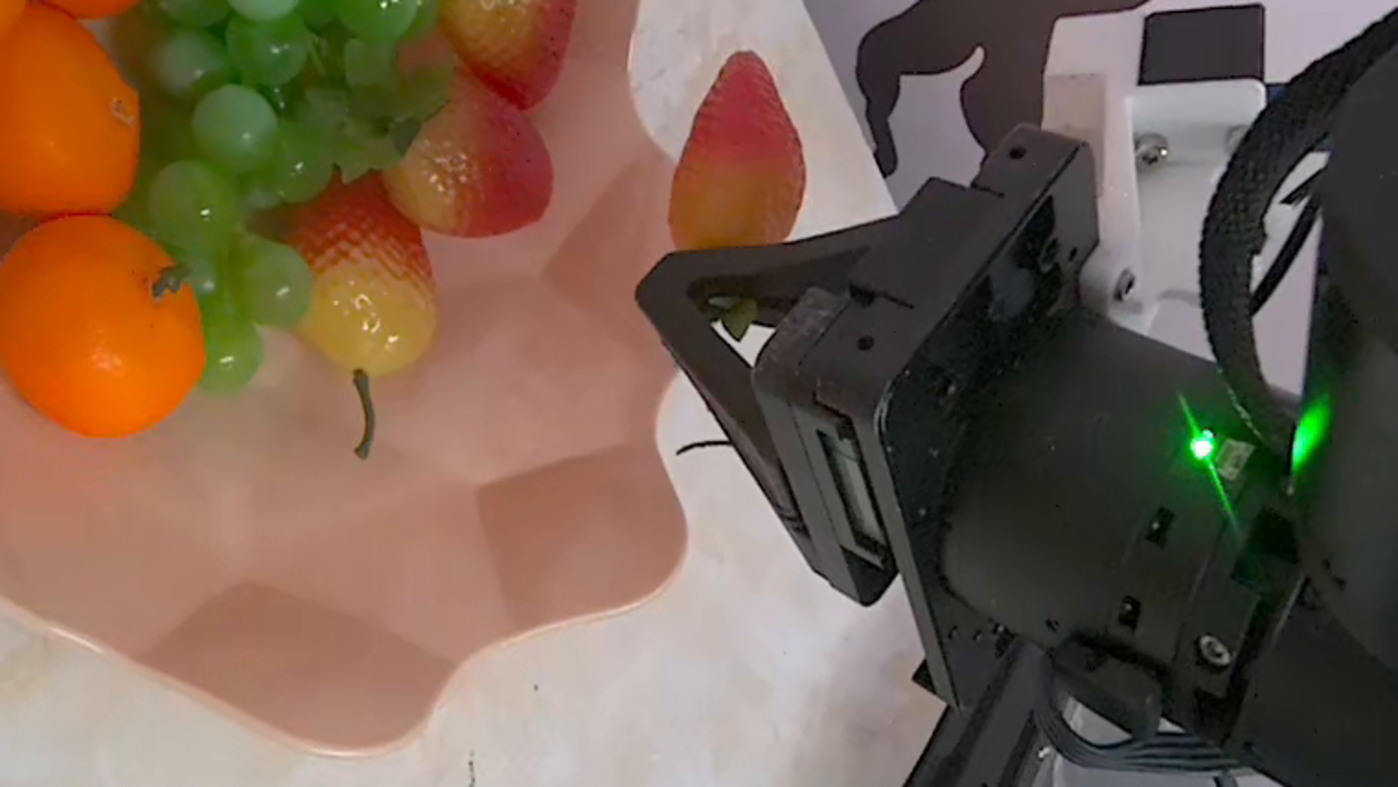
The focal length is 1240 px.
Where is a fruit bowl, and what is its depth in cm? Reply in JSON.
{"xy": [287, 574], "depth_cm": 27.3}
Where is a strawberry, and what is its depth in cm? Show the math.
Position in the image: (471, 182)
Edges: (437, 231), (523, 110)
Span in pixels = √((523 - 437)² + (231 - 110)²) = 148 px
Real span ≈ 3.7 cm
Distance from the camera = focal length · real span / span in pixels = 1240 · 3.7 / 148 = 31.0 cm
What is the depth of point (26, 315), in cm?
24.1
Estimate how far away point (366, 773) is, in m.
0.310
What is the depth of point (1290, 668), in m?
0.185
